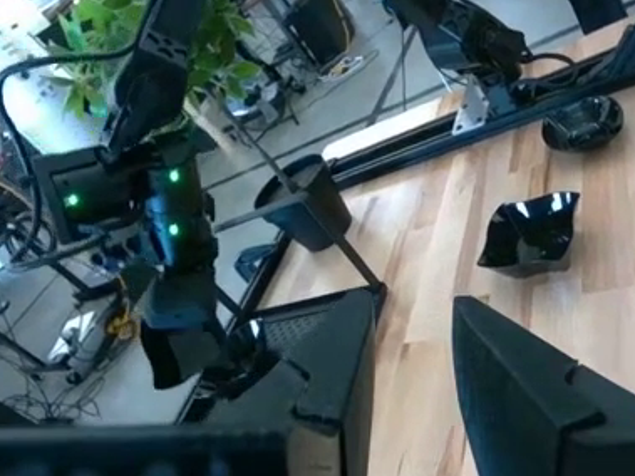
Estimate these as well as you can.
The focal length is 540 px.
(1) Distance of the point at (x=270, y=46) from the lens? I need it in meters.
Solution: 4.57m.
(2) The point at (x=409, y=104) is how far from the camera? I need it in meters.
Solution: 3.16m.
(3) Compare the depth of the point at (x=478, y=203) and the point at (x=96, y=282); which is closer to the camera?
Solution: The point at (x=478, y=203).
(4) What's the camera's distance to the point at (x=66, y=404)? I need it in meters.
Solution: 3.06m.
